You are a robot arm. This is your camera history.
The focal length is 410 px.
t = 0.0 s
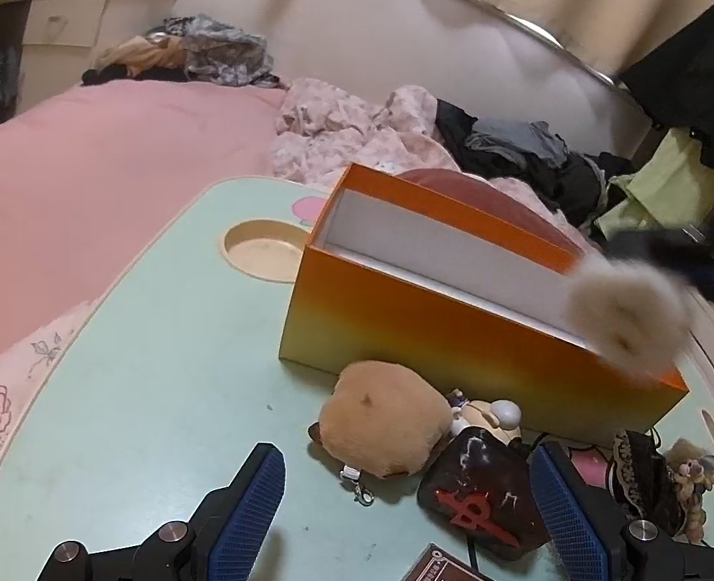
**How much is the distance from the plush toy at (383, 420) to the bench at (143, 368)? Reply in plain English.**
11.5 centimetres or so.

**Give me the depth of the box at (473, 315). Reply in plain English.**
Looks like 16.6 centimetres.

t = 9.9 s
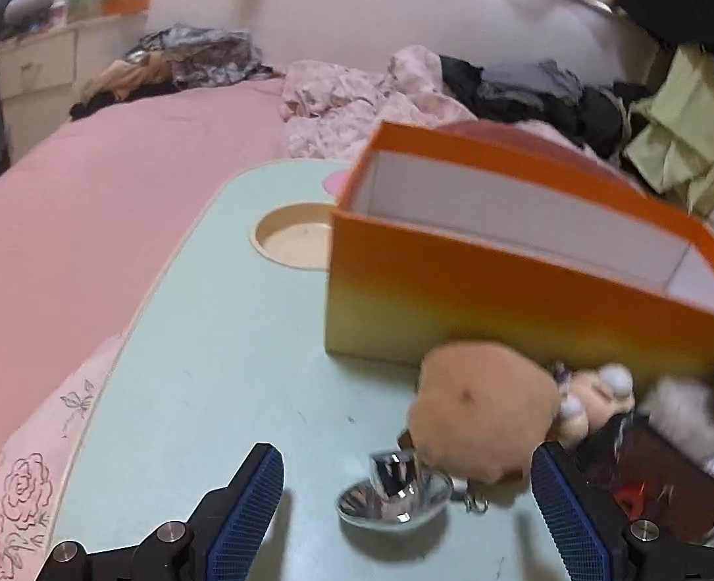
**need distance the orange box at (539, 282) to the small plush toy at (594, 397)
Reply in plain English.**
My estimate is 5.2 centimetres.

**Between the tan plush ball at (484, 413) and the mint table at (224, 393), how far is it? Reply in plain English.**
Looks like 10.1 centimetres.

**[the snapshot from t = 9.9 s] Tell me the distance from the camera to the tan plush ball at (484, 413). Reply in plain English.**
Approximately 12.3 centimetres.

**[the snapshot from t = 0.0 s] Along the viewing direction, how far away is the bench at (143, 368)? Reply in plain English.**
Depth: 17.2 centimetres.

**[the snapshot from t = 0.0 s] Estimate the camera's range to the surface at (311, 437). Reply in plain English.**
Roughly 16.5 centimetres from the viewpoint.

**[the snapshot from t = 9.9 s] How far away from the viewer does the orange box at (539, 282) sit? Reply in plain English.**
13.3 centimetres, roughly.

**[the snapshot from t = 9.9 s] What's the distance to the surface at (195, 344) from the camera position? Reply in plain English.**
17.3 centimetres or so.

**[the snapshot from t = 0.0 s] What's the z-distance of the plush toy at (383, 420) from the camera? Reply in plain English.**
The plush toy at (383, 420) sits about 15.5 centimetres away.

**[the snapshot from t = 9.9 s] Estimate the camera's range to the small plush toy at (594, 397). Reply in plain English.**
13.4 centimetres or so.

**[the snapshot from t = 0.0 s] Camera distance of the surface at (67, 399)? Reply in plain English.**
14.3 centimetres, roughly.

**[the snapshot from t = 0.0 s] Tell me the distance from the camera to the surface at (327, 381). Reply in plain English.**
Roughly 20.1 centimetres.

